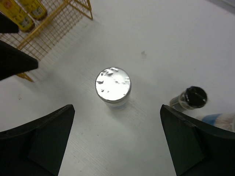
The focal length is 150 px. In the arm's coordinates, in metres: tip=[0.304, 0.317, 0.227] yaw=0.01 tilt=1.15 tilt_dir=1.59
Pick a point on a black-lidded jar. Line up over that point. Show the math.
Black-lidded jar: pixel (191, 98)
Going straight down, the gripper lands at: (121, 121)
Gap right in the picture ≈ 0.135 m
Gap up in the picture ≈ 0.035 m
Picture right, in the arm's axes = (cos(yaw), sin(yaw)) = (cos(0.01), sin(0.01)) = (1.000, 0.010)
Picture up, in the arm's axes = (-sin(yaw), cos(yaw)) = (-0.010, 1.000)
Move = gap right * picture right + gap up * picture up = 0.135 * (1.000, 0.010) + 0.035 * (-0.010, 1.000) = (0.135, 0.036) m
New position = tip + move = (0.304, 0.317) + (0.135, 0.036) = (0.439, 0.353) m
Length of the move = sqrt(0.135^2 + 0.036^2) = 0.140 m
Already lined up (within 0.02 m)? 0.140 >= 0.02, so no
